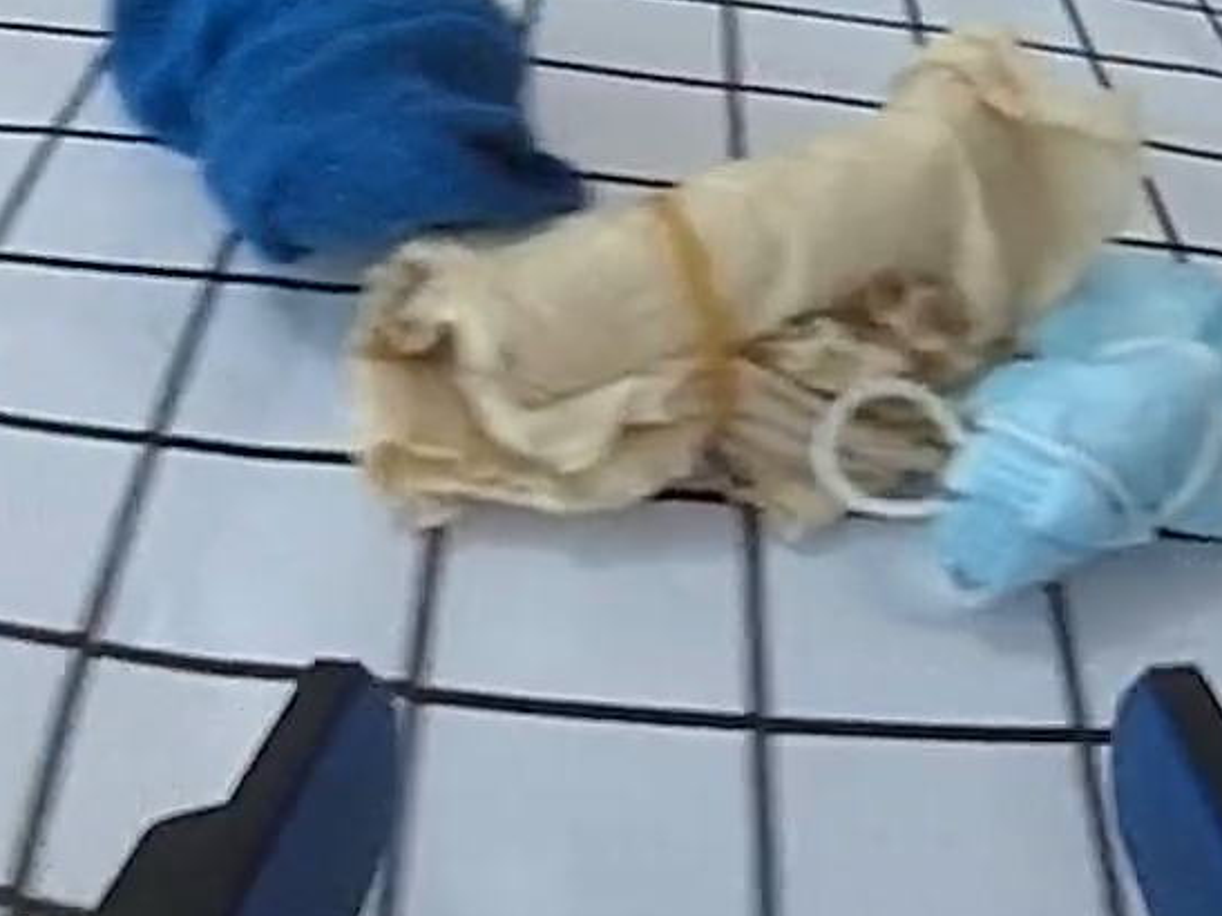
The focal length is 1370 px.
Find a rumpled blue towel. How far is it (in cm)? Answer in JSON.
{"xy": [320, 77], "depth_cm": 19.7}
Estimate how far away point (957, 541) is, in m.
0.176
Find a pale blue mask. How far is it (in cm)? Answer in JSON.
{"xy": [1118, 427], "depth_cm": 17.3}
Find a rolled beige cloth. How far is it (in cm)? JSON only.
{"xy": [738, 271], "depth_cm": 18.3}
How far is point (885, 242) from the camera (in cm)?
19.0
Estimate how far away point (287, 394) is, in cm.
20.6
